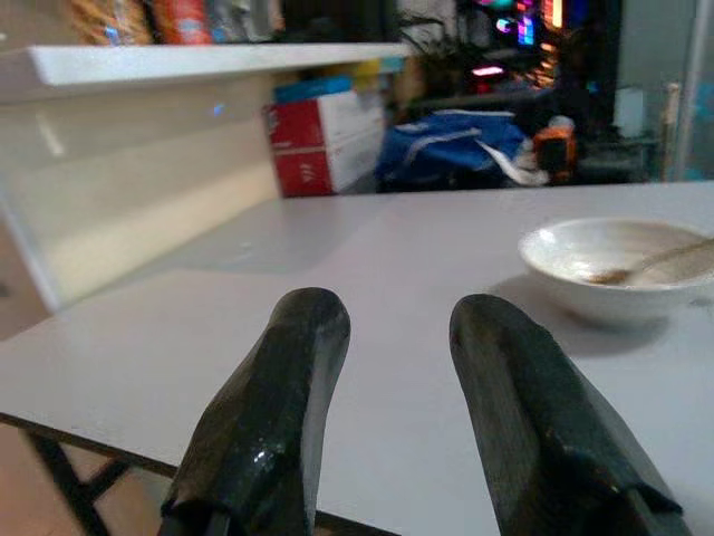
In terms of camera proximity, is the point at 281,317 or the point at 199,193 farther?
the point at 199,193

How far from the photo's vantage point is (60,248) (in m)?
0.62

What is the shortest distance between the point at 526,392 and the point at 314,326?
35 mm

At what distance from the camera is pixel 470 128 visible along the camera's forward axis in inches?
34.78

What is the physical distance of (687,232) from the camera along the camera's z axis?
395 millimetres

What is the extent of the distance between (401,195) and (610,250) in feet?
1.58

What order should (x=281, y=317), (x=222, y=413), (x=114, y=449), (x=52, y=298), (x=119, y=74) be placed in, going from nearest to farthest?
(x=222, y=413) → (x=281, y=317) → (x=114, y=449) → (x=119, y=74) → (x=52, y=298)

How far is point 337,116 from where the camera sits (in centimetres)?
98.3

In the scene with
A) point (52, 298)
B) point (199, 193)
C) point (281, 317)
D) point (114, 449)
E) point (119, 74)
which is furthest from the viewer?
point (199, 193)

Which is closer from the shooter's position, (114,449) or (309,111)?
(114,449)

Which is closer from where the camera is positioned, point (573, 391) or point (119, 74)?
point (573, 391)

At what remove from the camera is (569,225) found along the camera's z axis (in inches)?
17.63

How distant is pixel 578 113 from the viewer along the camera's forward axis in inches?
40.43

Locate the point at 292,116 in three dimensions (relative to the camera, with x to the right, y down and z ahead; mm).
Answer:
(-144, -318, 955)

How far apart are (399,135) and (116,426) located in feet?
2.48

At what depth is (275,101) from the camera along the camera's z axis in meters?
1.01

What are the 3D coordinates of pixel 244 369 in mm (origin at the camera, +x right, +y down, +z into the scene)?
(-18, 15, 69)

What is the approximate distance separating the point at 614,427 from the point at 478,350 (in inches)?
1.18

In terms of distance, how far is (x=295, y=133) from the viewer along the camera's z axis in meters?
0.97

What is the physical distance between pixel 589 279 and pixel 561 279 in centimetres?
8.2

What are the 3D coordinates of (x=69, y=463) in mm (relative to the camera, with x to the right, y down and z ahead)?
(-365, 246, 565)

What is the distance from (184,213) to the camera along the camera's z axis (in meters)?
0.82

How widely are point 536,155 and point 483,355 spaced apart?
888 mm
